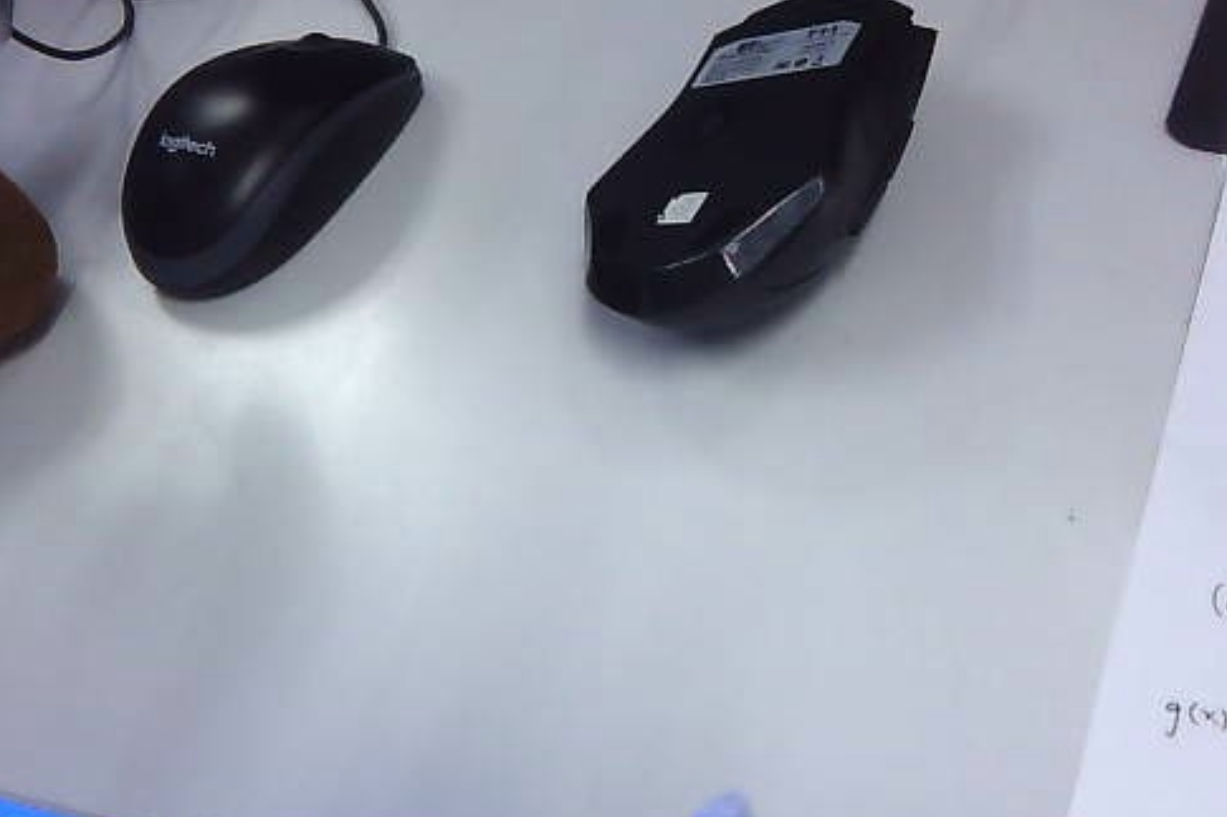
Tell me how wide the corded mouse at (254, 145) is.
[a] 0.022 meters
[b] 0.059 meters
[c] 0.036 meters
b
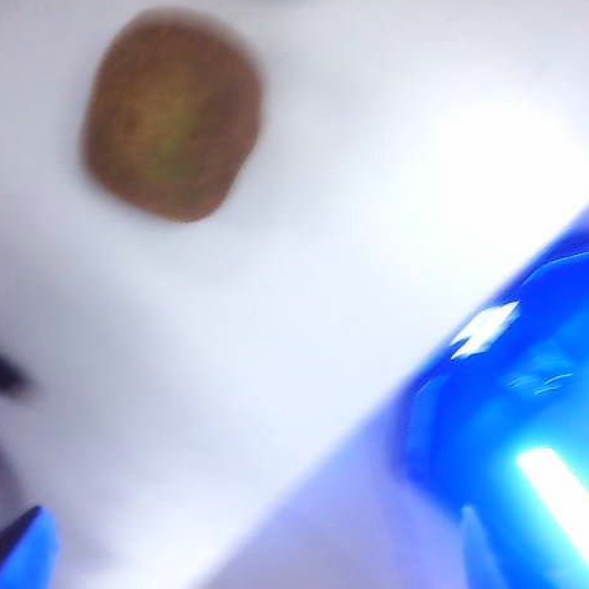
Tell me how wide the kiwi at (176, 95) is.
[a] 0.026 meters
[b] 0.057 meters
b
